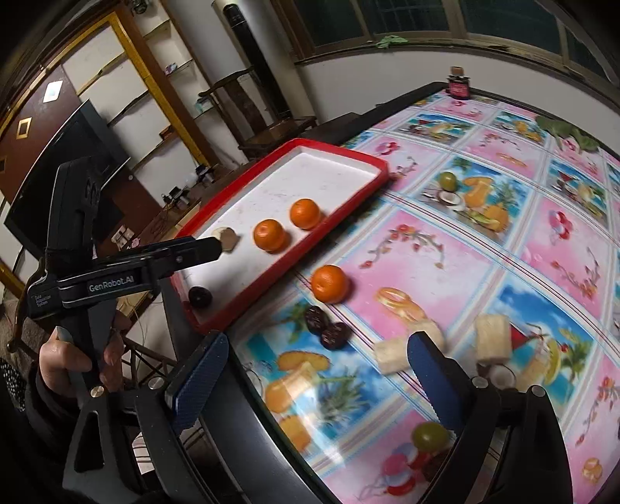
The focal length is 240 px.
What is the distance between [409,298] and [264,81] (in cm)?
190.5

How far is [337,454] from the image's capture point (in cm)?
14.1

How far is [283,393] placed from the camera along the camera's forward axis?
0.184m

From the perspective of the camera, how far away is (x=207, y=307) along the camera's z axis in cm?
26.0

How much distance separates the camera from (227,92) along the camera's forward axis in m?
1.233

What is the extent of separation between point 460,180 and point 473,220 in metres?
0.076

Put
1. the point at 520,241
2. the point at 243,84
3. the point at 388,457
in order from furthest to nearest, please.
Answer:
1. the point at 243,84
2. the point at 520,241
3. the point at 388,457

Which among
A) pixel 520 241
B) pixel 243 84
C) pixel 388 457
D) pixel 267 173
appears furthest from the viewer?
pixel 243 84

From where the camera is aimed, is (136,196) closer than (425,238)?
No

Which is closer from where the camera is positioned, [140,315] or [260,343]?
[260,343]

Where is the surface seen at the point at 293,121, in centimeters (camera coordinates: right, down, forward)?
(-16.4, -102.3, 145.6)

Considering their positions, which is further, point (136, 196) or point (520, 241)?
point (136, 196)

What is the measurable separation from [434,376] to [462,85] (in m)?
0.653

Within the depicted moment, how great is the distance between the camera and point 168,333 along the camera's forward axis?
136.2 cm

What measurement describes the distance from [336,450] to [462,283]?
178 mm

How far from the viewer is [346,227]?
0.900 ft

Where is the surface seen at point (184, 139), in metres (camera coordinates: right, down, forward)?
(-1.080, -1.039, 1.527)

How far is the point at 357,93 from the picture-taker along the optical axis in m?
1.440

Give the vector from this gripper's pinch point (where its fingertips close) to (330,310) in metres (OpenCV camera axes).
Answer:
(0.012, 0.004, 0.091)

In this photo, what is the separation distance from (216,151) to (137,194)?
802mm

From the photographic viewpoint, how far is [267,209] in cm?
33.2

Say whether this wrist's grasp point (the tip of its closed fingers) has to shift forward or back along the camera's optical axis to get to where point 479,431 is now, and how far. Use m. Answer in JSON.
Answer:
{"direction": "back", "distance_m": 0.086}

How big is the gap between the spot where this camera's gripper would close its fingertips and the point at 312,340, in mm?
83

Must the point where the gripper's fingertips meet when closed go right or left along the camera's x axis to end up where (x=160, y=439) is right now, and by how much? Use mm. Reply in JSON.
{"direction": "left", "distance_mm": 45}

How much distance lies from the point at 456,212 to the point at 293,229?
19.6 centimetres

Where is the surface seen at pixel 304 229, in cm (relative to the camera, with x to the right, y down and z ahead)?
(-1.4, -4.4, 28.3)

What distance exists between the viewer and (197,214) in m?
0.347
